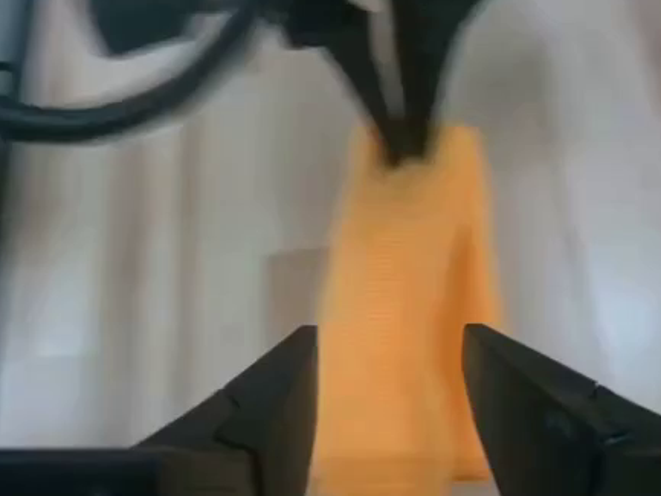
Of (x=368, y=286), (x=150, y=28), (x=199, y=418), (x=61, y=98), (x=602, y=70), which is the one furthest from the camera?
(x=61, y=98)

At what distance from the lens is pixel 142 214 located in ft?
0.834

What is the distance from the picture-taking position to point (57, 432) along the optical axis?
22.8 cm

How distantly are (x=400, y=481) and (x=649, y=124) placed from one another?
0.180 m

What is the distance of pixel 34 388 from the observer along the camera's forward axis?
0.780ft

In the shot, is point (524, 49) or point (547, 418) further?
point (524, 49)

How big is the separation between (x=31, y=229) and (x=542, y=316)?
0.258m

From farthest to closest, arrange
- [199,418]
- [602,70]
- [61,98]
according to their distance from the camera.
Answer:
[61,98]
[602,70]
[199,418]

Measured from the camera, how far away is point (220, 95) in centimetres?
26.7

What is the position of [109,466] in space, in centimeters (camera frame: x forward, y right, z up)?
(3.5, -1.6, -1.5)

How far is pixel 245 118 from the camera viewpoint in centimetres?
25.8

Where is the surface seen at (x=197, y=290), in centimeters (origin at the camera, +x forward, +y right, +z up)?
(23.3, -6.2, -2.0)

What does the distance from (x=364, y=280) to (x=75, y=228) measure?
0.560 ft

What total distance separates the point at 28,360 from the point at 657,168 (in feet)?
0.984

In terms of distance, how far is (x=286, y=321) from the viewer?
0.717 ft

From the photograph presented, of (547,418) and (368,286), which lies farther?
(368,286)

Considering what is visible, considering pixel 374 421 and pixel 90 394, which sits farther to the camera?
pixel 90 394

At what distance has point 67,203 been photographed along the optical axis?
268 millimetres

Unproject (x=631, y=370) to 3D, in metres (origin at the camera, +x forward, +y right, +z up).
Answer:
(0.182, 0.113, -0.046)

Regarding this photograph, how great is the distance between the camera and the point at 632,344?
18.4 cm

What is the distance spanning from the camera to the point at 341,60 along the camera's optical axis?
0.170 m

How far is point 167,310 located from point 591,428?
205 millimetres

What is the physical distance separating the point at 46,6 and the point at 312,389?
0.344m
